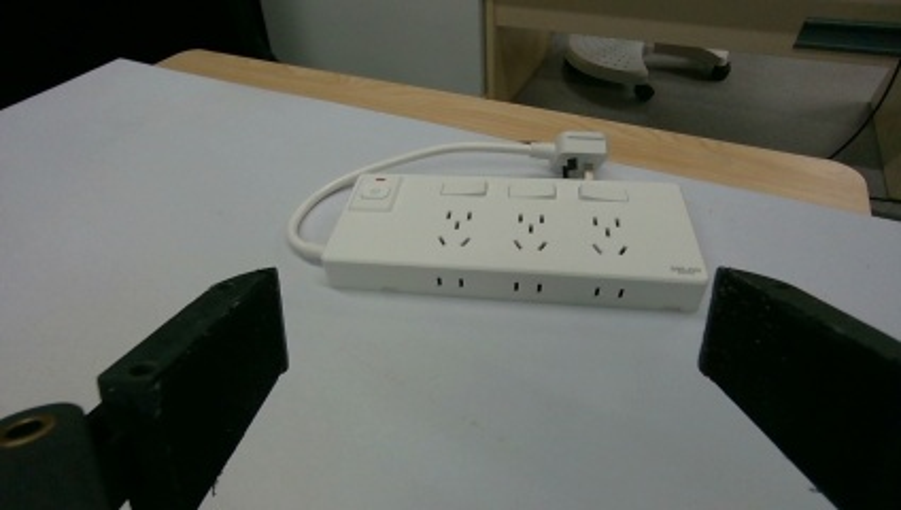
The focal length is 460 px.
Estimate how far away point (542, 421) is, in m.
0.21
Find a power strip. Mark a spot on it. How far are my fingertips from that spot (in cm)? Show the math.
Where the fingertips would meet: at (486, 281), depth: about 11.2 cm
Power strip: at (528, 239), depth: about 26.7 cm
Ahead = object depth - fingertip depth = 26.7 - 11.2 = 15.5 cm
Right of the fingertips: about 3.6 cm
Down from the fingertips: about -1.5 cm
Distance = sqrt(ahead^2 + right^2 + down^2) = sqrt(15.5^2 + 3.6^2 + (-1.5)^2) = 16.0 cm
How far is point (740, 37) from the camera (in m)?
1.20
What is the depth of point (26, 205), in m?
0.37
